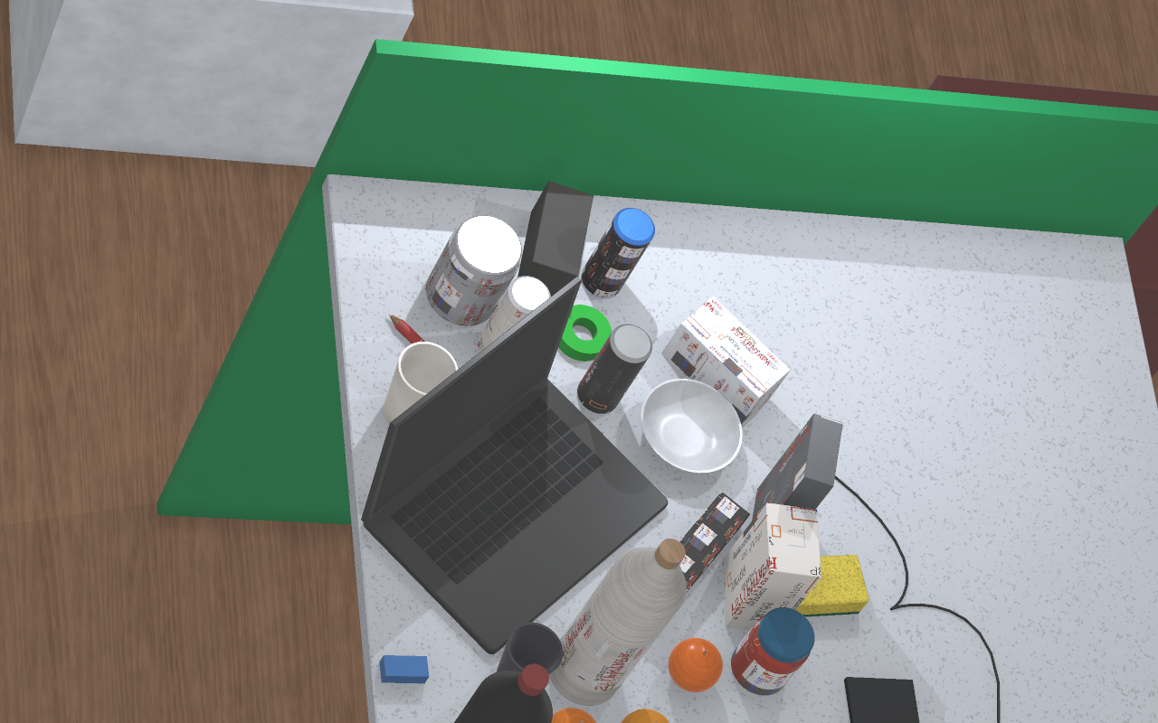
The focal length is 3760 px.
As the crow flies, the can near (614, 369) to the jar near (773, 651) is 39 cm.
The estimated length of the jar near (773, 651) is 12 cm.
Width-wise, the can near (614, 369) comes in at 5 cm.
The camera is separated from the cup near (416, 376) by 444 cm.
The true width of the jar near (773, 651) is 7 cm.
